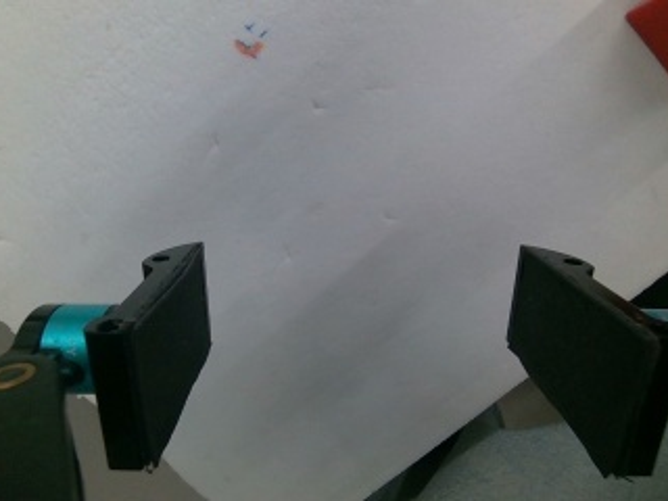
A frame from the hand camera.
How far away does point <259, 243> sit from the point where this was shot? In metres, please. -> 0.160 metres
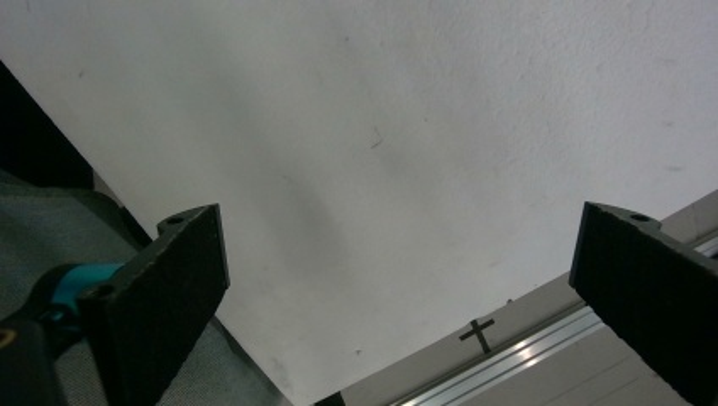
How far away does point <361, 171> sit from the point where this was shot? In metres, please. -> 0.154 metres
